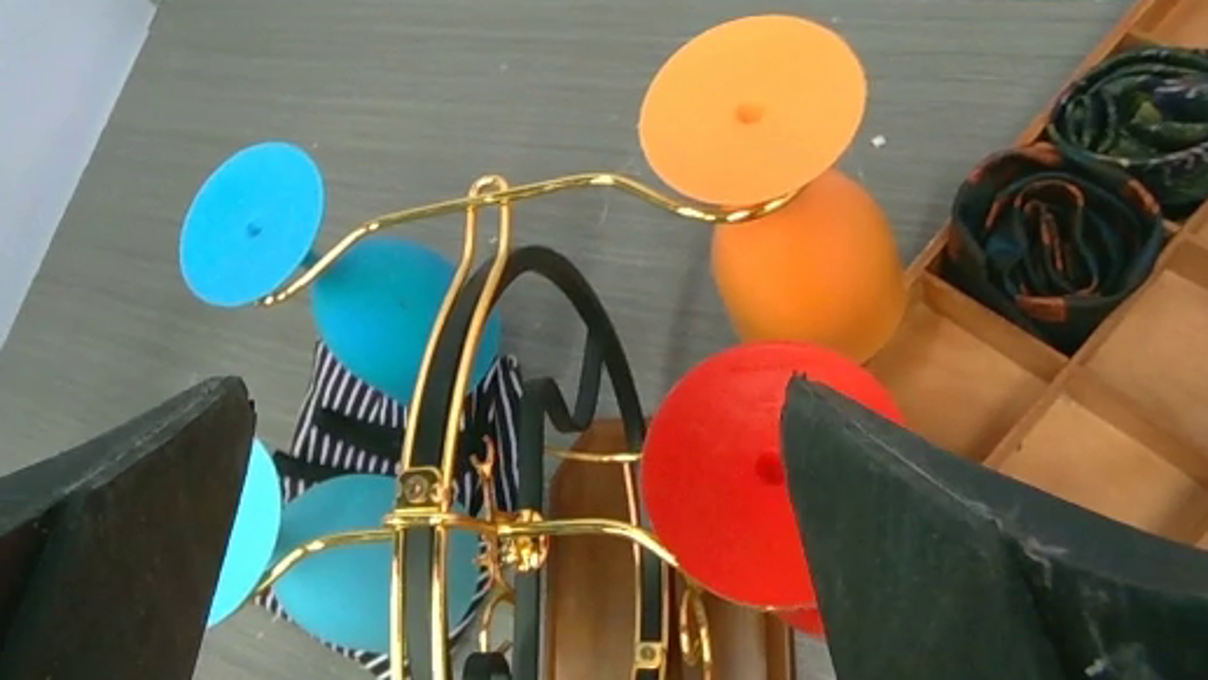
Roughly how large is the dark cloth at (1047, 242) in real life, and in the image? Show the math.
True size ~ 8.4 cm
Opposite edges: (1004, 313), (1097, 162)
Size in pixels = sqrt((1097 - 1004)**2 + (313 - 162)**2) = 177 px
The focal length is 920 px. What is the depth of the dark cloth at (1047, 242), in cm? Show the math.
Depth = focal length * true size / size in pixels = 920 * 8.4 / 177 = 43.7 cm
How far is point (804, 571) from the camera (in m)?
0.241
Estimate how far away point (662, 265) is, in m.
0.588
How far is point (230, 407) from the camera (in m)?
0.142
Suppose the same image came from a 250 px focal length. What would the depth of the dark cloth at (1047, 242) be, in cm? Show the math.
Depth = focal length * true size / size in pixels = 250 * 8.4 / 177 = 11.9 cm
